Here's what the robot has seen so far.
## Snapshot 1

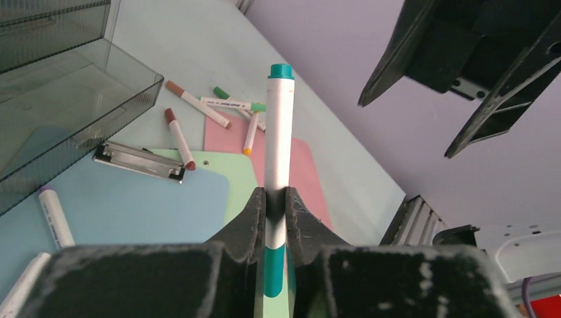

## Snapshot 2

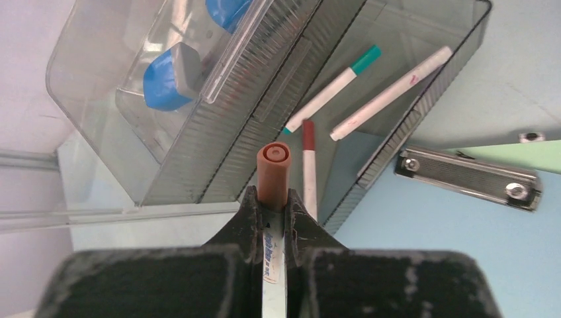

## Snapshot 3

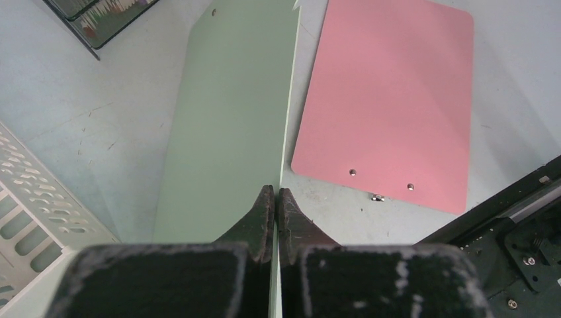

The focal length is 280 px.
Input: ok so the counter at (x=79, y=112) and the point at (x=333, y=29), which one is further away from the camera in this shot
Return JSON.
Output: {"value": "point at (x=333, y=29)"}
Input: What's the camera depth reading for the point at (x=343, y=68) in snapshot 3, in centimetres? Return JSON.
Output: {"value_cm": 37.4}
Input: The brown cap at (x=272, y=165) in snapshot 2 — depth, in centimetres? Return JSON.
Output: {"value_cm": 10.2}
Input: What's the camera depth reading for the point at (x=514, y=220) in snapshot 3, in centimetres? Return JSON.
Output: {"value_cm": 34.8}
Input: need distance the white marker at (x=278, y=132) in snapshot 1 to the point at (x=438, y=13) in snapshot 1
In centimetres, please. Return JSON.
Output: {"value_cm": 17.6}
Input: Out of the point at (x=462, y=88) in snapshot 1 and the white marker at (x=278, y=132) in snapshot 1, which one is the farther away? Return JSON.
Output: {"value": "point at (x=462, y=88) in snapshot 1"}
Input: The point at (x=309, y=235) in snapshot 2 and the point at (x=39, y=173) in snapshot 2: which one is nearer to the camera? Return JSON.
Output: {"value": "point at (x=309, y=235) in snapshot 2"}
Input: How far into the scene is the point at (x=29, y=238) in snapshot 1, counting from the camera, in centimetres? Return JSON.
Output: {"value_cm": 24.5}
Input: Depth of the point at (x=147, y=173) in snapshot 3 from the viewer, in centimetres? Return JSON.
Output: {"value_cm": 32.1}
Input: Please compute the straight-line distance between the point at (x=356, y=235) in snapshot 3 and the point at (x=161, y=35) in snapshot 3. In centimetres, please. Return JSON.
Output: {"value_cm": 34.8}
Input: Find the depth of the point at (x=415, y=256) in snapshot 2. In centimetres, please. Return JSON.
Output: {"value_cm": 3.3}
